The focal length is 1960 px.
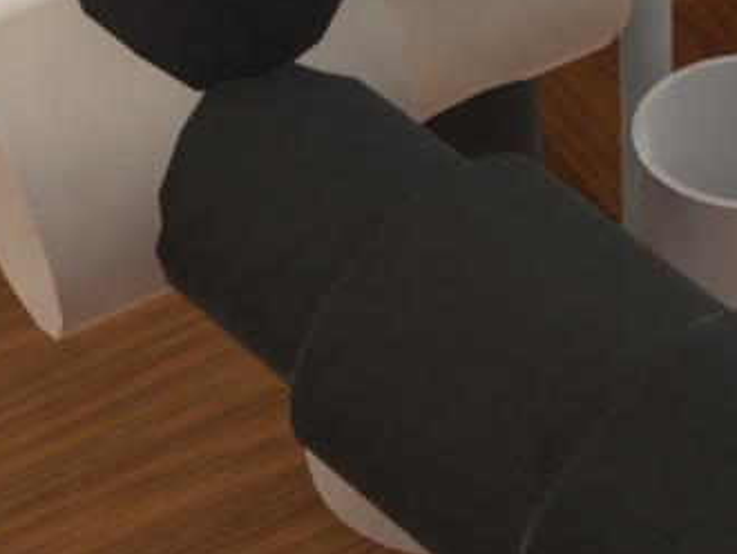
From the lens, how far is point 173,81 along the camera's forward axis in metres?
0.373

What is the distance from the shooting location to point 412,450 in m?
0.342

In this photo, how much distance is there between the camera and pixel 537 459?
1.078 ft

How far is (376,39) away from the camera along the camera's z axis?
38.6cm

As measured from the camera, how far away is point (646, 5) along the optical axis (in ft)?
1.817

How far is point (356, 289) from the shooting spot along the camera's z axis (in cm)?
34.6

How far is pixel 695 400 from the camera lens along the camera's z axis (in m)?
0.277

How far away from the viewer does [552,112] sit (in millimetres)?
687
